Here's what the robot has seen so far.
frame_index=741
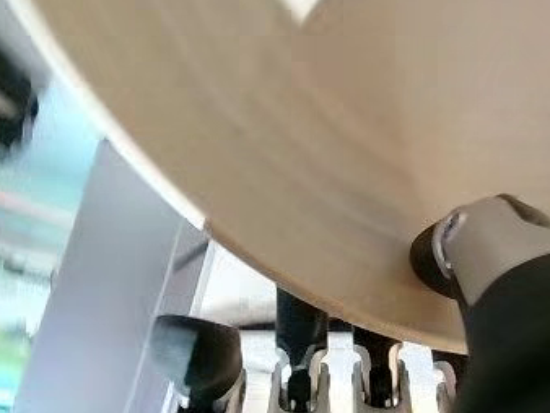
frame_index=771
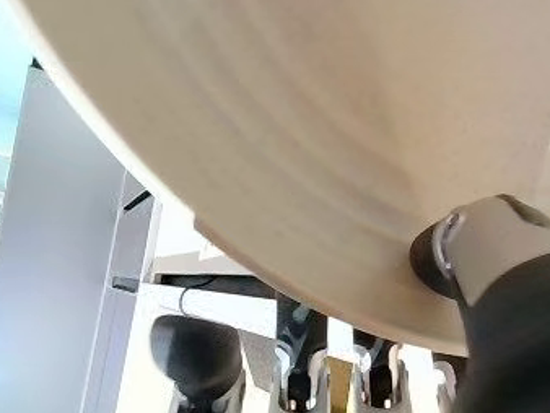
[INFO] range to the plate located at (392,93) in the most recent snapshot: 126 millimeters
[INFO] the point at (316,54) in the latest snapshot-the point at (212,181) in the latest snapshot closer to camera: the point at (212,181) in the latest snapshot
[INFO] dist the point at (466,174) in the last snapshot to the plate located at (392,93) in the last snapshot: 29 millimeters
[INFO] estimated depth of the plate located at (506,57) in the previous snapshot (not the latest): 127 millimeters
